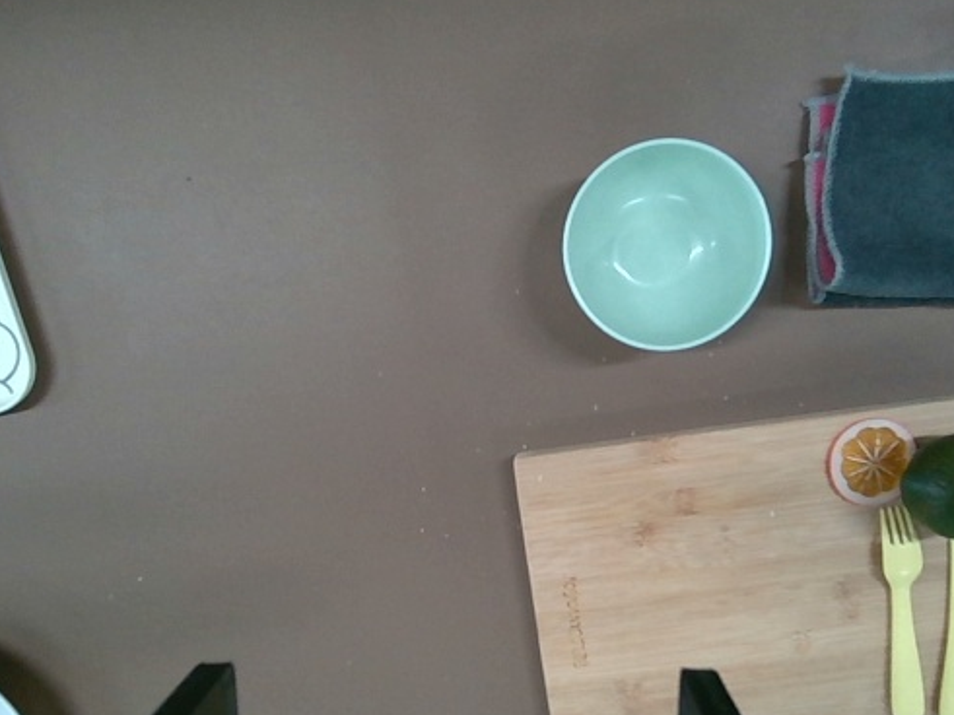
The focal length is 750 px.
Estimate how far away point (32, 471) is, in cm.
52.5
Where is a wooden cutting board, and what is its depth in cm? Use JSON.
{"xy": [700, 550], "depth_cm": 50.7}
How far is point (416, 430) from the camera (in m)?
0.512
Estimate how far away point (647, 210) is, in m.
0.466
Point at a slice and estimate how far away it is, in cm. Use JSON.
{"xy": [869, 453], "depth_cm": 48.8}
